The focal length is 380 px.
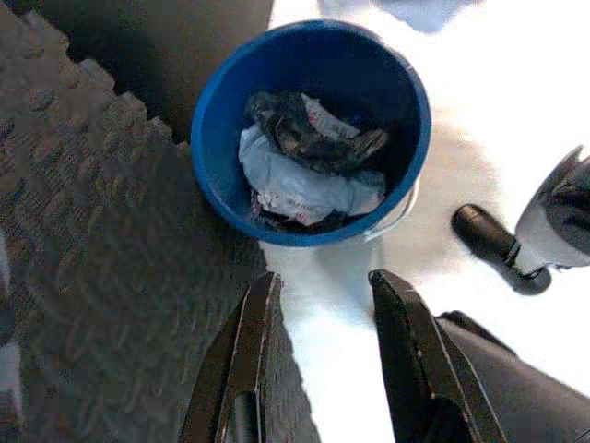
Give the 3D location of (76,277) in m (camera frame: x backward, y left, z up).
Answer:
(-0.216, 0.129, -0.031)

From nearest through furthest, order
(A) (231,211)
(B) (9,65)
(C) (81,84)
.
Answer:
1. (B) (9,65)
2. (C) (81,84)
3. (A) (231,211)

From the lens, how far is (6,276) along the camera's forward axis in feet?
0.569

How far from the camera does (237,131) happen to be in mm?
537

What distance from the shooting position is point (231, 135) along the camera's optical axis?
0.527 m

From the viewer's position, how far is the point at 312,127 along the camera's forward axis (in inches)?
20.90

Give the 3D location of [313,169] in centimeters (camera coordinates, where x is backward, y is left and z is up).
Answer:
(-51.9, -2.1, 7.5)

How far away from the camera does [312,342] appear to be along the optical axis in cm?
62.0

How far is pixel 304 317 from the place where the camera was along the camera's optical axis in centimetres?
63.0

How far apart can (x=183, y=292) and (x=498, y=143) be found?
22.83 inches

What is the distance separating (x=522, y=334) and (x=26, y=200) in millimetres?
658

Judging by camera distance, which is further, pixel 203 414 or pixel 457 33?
pixel 457 33

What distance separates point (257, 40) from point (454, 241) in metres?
0.436

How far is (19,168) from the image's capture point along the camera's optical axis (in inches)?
7.97

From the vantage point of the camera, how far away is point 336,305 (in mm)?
629

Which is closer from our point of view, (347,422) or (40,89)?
(40,89)

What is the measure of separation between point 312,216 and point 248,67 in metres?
0.219

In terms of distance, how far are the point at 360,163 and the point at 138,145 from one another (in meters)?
0.291

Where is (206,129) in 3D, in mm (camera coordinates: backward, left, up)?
(-461, 114, 116)

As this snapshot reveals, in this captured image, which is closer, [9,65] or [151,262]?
[9,65]

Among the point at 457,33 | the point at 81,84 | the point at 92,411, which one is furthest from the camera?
the point at 457,33

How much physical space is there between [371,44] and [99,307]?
42.0 centimetres

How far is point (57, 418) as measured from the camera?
0.173 metres
